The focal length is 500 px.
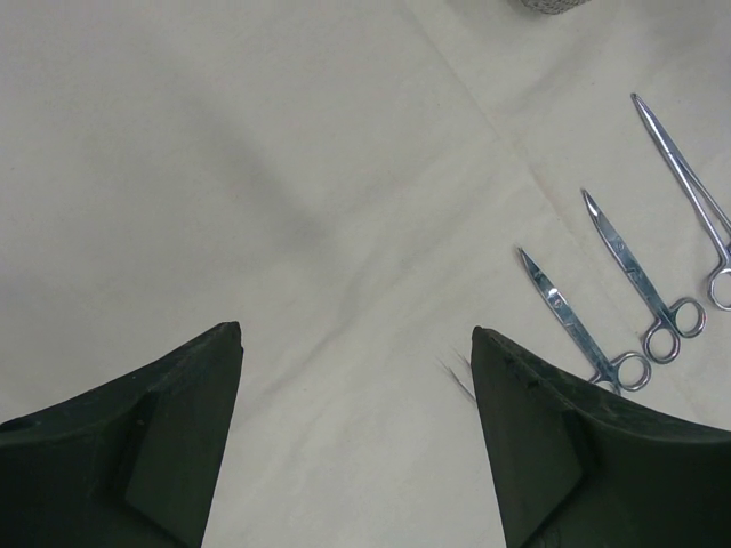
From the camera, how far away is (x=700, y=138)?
1.048 feet

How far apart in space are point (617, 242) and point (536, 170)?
0.074 metres

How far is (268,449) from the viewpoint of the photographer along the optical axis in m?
0.295

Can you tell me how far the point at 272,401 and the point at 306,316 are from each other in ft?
0.179

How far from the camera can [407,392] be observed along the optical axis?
1.004ft

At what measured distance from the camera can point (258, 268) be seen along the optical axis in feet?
0.920

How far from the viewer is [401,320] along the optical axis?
29.9cm

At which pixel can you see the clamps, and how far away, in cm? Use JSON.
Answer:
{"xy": [698, 203], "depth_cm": 32.4}

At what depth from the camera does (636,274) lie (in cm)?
32.4

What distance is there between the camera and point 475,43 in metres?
0.286

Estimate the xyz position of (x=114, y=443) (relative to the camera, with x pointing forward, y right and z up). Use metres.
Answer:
(0.074, -0.038, -0.026)

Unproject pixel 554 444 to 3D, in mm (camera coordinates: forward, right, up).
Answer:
(86, 33, -30)

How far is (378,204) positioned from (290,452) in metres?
0.158

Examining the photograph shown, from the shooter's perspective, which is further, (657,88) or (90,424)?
(657,88)

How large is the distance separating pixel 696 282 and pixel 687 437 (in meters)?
0.323

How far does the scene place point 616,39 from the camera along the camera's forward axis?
0.301m

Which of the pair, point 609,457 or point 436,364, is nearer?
point 609,457

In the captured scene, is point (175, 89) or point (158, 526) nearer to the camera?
point (158, 526)
